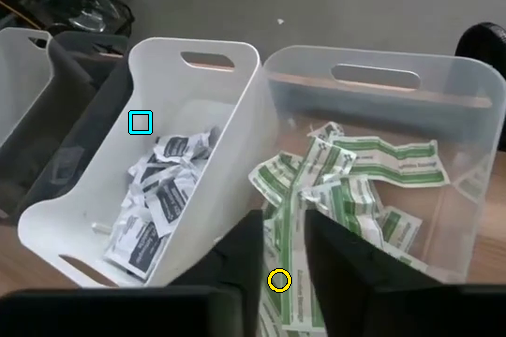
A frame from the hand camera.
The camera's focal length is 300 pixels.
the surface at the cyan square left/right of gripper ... left
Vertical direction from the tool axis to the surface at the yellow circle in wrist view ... down
